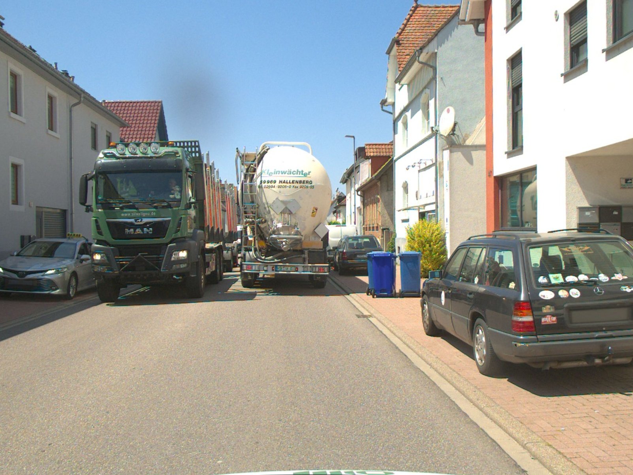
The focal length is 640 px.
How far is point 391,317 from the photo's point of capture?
38.4 ft

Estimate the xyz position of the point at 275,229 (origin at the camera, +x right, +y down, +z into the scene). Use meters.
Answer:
(-1.03, -0.18, 16.24)

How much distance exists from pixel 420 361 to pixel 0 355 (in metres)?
5.70

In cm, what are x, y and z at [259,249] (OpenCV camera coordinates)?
(-148, 31, 1654)

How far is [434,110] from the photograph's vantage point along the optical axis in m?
22.4

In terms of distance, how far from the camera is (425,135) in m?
24.0

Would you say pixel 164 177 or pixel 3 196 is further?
pixel 3 196

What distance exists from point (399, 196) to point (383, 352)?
880 inches

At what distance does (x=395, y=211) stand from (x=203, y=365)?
24.6 m

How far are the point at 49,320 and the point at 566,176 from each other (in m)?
10.3

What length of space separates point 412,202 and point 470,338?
19.8m

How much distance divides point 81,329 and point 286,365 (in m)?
4.95

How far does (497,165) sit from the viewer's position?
16338 millimetres

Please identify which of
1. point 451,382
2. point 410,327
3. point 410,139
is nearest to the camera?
point 451,382

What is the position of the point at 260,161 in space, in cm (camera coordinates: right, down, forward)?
(-145, -185, 1639)

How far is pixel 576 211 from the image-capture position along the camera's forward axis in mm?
12149

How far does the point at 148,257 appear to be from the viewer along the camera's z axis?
49.1ft

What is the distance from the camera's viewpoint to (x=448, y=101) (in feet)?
72.1

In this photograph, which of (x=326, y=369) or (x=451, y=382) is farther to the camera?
(x=326, y=369)

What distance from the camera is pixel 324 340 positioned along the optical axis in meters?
9.32

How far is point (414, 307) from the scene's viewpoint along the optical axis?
13.2 metres

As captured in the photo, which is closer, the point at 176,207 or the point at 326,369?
the point at 326,369

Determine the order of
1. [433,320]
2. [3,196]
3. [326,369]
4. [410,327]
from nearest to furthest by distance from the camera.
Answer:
1. [326,369]
2. [433,320]
3. [410,327]
4. [3,196]
